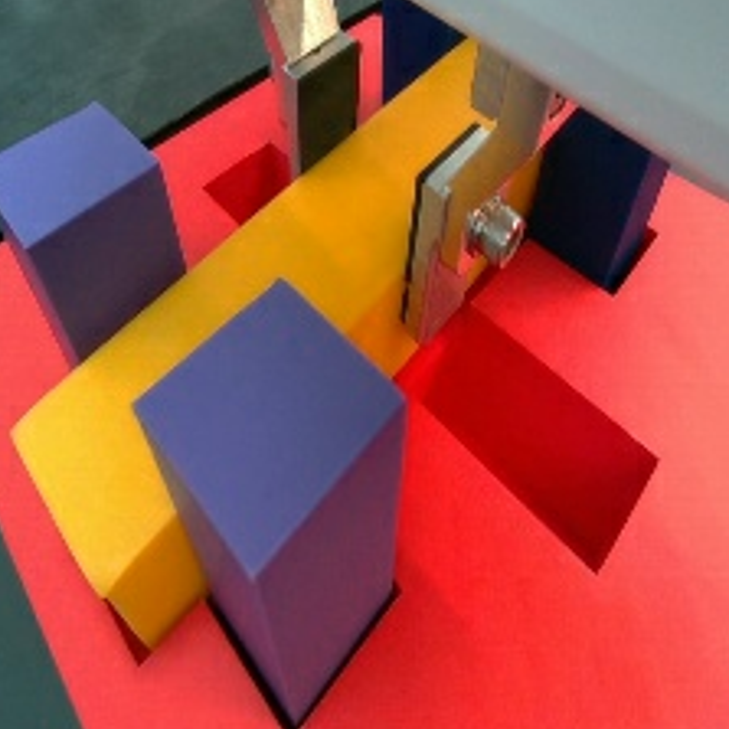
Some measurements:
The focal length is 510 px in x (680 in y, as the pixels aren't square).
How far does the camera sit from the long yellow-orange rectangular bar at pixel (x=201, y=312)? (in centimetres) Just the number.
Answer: 11.7
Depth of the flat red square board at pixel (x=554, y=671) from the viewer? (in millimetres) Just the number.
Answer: 111
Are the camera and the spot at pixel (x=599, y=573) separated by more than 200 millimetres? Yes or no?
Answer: No.
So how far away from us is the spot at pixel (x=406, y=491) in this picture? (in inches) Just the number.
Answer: 5.2
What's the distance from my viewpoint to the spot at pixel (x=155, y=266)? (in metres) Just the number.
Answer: 0.121
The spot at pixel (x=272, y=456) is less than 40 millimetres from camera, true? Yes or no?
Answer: No.
